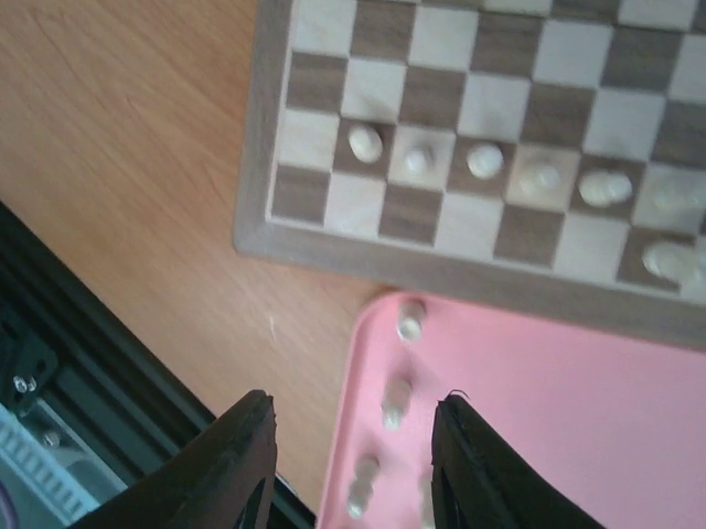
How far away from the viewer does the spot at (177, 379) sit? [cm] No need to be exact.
31 centimetres
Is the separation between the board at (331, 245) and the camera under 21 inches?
yes
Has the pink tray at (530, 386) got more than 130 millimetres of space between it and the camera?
yes
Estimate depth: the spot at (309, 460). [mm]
291 millimetres
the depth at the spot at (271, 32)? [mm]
228 millimetres
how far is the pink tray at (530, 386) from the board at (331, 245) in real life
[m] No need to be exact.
0.14 metres
